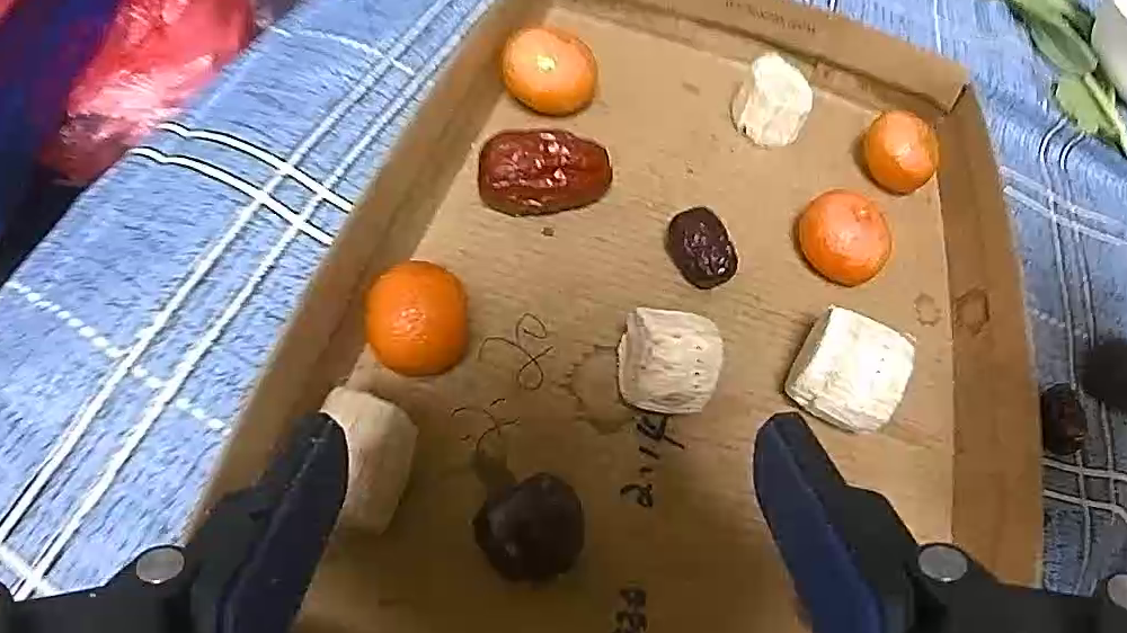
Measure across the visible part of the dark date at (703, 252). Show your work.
True size ≈ 2.6 cm
Opposite edges: (683, 212), (719, 285)
Size in the image = √((719 - 683)² + (285 - 212)²) = 81 px
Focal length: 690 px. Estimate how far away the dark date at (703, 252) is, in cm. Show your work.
Depth = focal length · true size / size in the image = 690 · 2.6 / 81 = 22.1 cm
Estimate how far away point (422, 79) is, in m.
0.269
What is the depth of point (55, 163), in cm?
52.8
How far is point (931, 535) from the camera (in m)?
0.177
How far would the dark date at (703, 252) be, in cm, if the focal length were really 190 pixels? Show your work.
Depth = focal length · true size / size in the image = 190 · 2.6 / 81 = 6.1 cm
